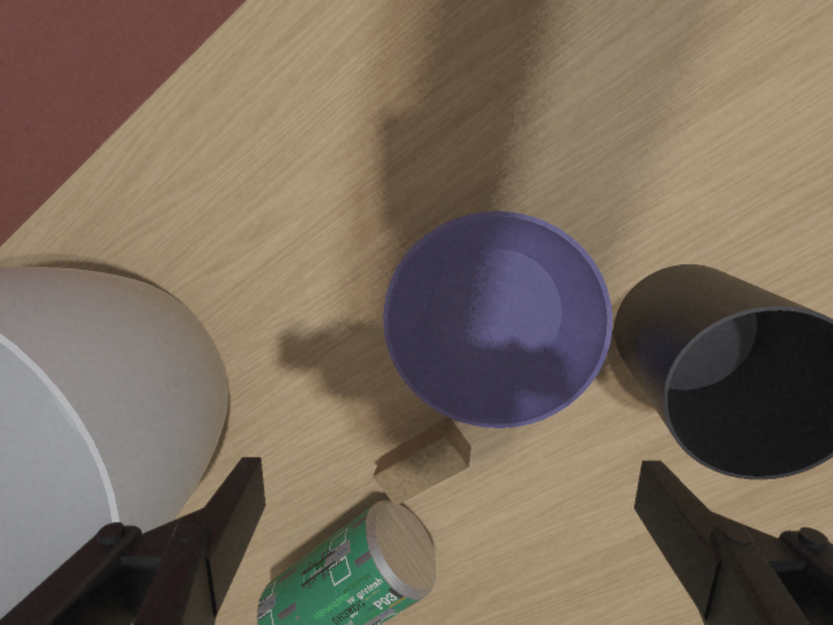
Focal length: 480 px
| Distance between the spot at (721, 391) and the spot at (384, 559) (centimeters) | 22.3 |
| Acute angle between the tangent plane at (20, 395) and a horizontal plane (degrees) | 71 |
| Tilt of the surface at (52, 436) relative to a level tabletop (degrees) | 70 |
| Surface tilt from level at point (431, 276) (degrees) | 42 |
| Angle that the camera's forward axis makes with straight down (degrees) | 18 |
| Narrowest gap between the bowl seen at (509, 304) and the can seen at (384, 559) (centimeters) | 8.9 |
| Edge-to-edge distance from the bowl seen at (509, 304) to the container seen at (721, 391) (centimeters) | 0.9 |
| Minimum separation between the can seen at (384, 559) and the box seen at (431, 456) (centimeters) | 0.9 |
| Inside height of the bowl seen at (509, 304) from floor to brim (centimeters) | 2.7 |
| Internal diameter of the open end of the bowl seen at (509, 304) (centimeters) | 12.2 |
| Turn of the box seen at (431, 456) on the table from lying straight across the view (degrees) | 36 |
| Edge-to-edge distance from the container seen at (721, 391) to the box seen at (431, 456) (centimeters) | 11.5 |
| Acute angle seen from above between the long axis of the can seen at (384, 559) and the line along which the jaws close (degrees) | 44 |
